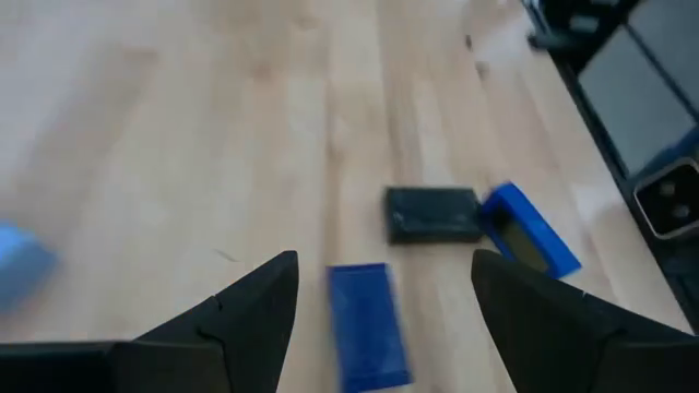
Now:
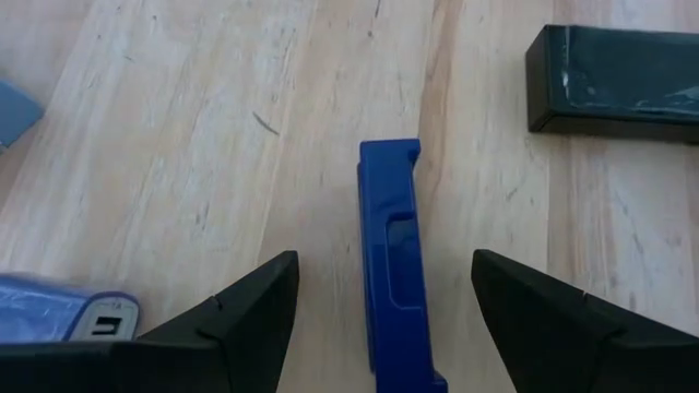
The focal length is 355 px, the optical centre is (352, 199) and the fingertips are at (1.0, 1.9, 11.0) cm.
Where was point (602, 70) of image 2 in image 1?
[414, 209]
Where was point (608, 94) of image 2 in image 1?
[419, 222]
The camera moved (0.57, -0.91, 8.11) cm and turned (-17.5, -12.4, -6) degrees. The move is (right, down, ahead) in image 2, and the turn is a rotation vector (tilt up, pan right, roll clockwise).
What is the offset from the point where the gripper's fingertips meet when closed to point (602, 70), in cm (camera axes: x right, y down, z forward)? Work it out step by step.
Same point in image 1: (414, 209)
Lens distortion: small
With the camera's turn undone = (414, 209) rotated by (17.5, 12.4, 6) degrees = (507, 106)
Shift in x = 507 - 602 = -95 px
Pixels from centre = 507 - 352 = 155 px
Depth = (focal length * move right - pixels from centre * move ahead) / shift = (355 * 0.57 - 155 * 8.11) / (-95) = (202.35 - 1257.05) / (-95) = -1054.7 / (-95) = 11.1 cm
Right of the camera = (x - centre x) * depth / focal length = (602 - 352) * 11.1 / 355 = 7.8 cm
Down from the camera = (y - centre y) * depth / focal length = (70 - 199) * 11.1 / 355 = -4.0 cm
From the fingertips = (right, down, depth) - fingertips = (7.8, -4.0, 11.1) - (1.0, 1.9, 11.0) = (6.8, -5.9, 0.1) cm
Is that point where the fingertips would close? no
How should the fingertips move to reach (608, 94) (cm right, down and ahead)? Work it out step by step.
Same point in image 1: (419, 222)
Lens distortion: small
With the camera's turn undone = (419, 222) rotated by (17.5, 12.4, 6) degrees = (510, 121)
Shift in x = 510 - 608 = -98 px
Pixels from centre = 510 - 352 = 158 px
Depth = (focal length * move right - pixels from centre * move ahead) / shift = (355 * 0.57 - 158 * 8.11) / (-98) = (202.35 - 1281.38) / (-98) = -1079.03 / (-98) = 11.0 cm
Right of the camera ~ 8.1 cm
Down from the camera ~ -3.3 cm
From the fingertips = (right, down, depth) - fingertips = (8.1, -3.3, 11.0) - (1.0, 1.9, 11.0) = (7.1, -5.2, 0.0) cm
Is that point where the fingertips would close? no
